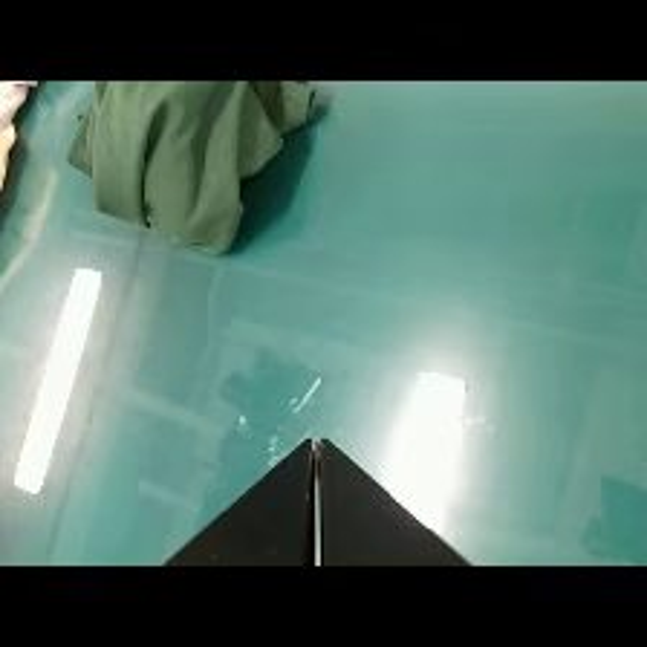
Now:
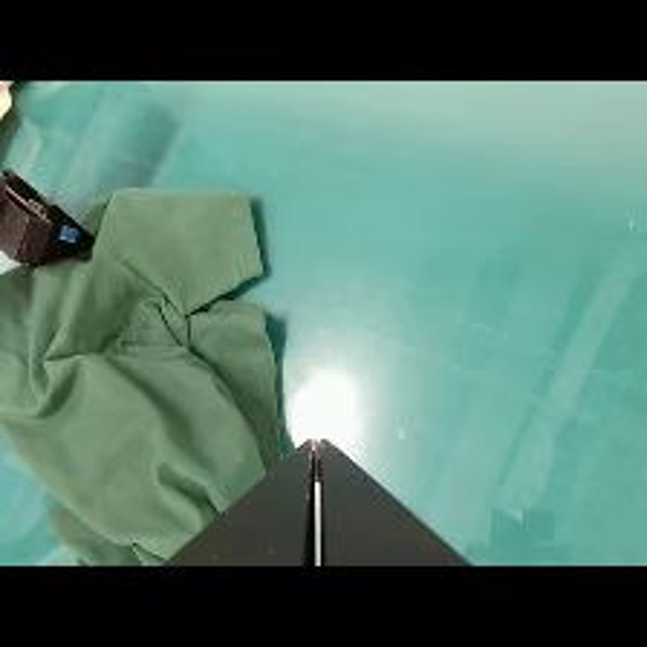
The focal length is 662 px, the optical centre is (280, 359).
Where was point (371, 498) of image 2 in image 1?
on the gripper
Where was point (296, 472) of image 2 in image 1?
on the gripper
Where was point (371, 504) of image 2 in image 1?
on the gripper
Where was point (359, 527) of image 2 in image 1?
on the gripper
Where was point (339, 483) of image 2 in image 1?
on the gripper
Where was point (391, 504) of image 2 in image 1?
on the gripper
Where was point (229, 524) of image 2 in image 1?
on the gripper
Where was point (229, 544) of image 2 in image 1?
on the gripper
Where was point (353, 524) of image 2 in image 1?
on the gripper
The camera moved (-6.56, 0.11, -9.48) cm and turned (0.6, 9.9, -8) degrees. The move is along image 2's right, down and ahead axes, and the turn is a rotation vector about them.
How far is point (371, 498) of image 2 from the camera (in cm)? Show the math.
Match in image 1: it moves with the camera, so can't triangulate
Depth by eye ≈ 12.9 cm
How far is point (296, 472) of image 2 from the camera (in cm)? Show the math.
Match in image 1: it moves with the camera, so can't triangulate
Depth by eye ≈ 14.4 cm
